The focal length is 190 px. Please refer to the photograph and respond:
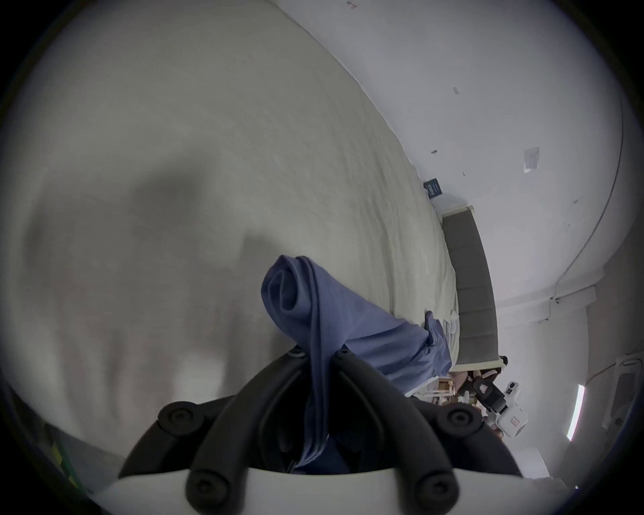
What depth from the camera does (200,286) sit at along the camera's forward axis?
10.8cm

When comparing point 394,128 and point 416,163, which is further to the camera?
point 416,163

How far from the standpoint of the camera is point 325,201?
229 mm

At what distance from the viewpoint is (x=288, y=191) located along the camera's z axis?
7.22 inches

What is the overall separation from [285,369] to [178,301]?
0.08 meters

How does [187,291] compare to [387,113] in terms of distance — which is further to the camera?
[387,113]

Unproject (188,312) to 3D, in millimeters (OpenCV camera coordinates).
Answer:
(-85, 35, 99)

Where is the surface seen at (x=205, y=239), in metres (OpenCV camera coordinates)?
(-0.081, -0.013, 0.116)

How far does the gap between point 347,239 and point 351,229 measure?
0.02 m

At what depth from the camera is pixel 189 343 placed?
0.10 m

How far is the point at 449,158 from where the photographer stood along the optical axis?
37.15 inches

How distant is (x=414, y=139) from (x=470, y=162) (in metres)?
0.44

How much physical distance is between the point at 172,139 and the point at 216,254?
0.10 meters

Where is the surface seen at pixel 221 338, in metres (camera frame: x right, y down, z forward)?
(-0.069, 0.055, 0.112)

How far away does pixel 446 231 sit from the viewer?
1294mm

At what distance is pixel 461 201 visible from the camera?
47.68 inches

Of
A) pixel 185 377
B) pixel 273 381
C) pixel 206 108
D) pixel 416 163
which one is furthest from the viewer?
pixel 416 163

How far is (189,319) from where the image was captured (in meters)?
0.10

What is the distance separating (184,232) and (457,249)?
1.53m

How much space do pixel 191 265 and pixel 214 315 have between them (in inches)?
1.44

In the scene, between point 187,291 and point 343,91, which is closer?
point 187,291

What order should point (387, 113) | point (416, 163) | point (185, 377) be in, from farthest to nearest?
point (416, 163) > point (387, 113) > point (185, 377)

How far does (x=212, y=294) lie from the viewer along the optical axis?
11.4 cm
